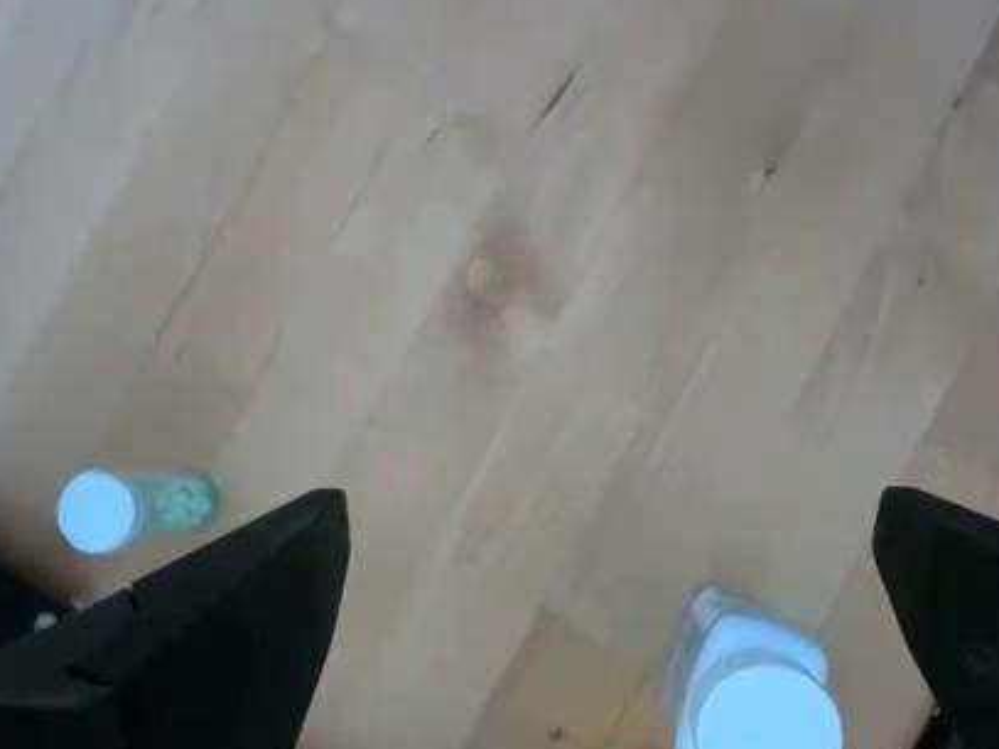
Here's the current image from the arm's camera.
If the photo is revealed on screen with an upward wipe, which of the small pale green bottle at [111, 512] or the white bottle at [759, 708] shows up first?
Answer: The white bottle
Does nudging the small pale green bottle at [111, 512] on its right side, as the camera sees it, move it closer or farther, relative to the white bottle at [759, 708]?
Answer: Farther
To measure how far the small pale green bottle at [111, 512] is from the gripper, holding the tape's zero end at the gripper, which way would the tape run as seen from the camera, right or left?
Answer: Left
